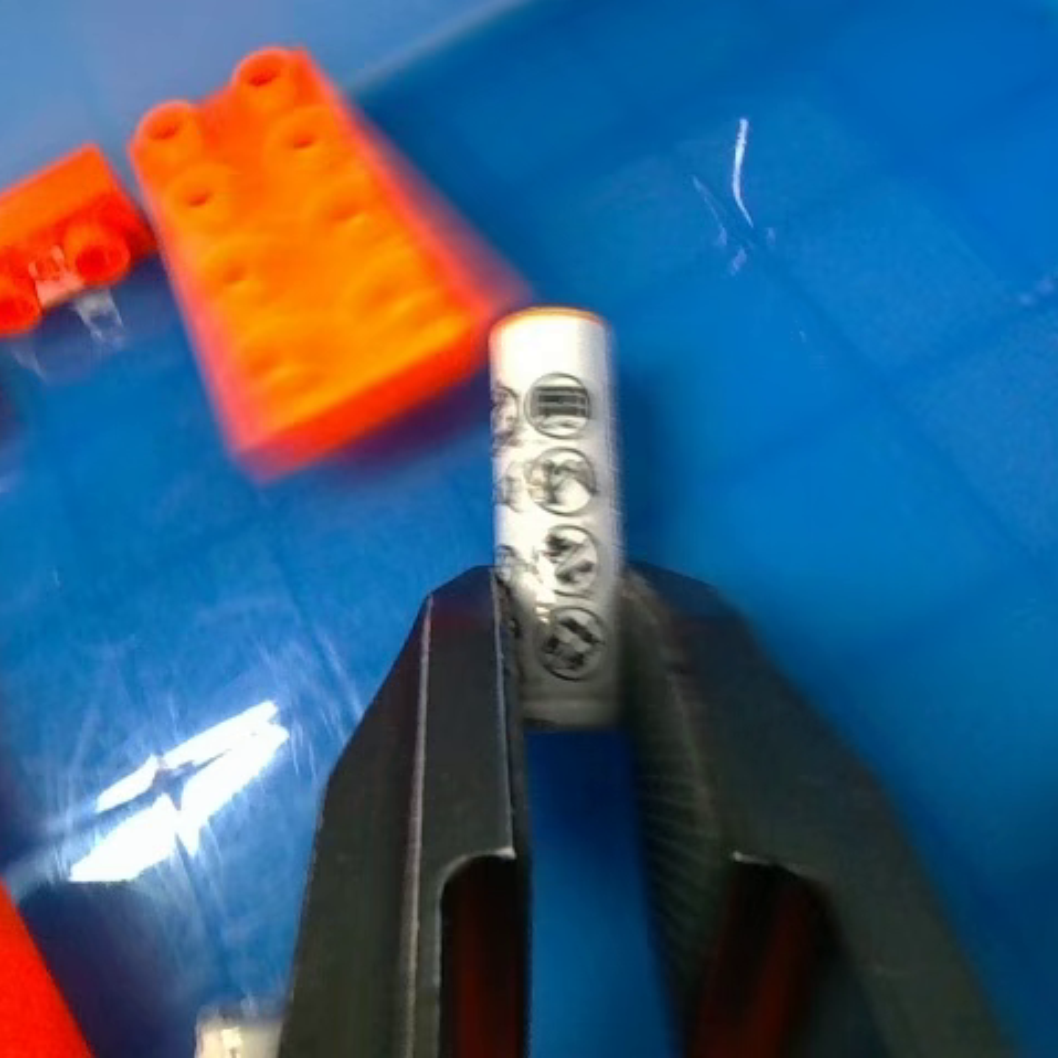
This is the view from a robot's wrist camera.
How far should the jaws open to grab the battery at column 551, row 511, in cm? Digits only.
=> 1.4
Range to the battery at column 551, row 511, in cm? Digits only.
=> 9.4
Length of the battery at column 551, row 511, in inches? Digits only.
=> 1.8
